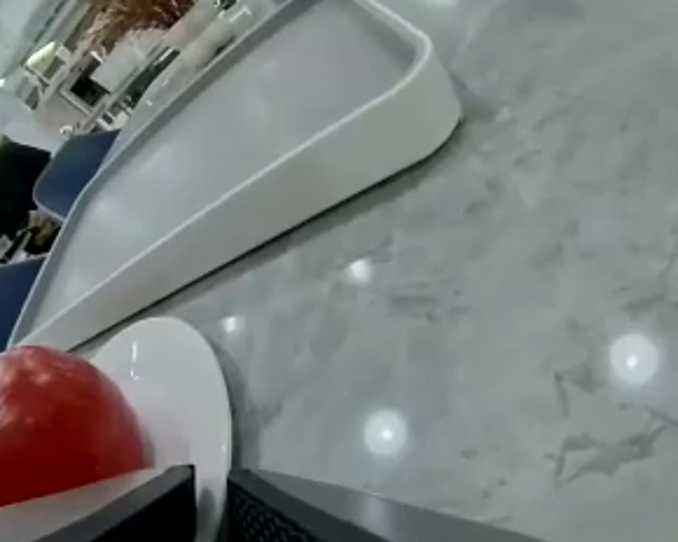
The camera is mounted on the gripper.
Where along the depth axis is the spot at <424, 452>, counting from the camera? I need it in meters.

0.084 m

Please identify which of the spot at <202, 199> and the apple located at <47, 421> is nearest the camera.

the apple located at <47, 421>

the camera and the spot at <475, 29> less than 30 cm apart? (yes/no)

yes

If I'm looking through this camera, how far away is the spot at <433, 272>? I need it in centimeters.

11.2 cm

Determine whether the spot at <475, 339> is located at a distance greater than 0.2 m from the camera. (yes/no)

no

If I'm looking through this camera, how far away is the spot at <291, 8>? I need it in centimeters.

28.8 cm

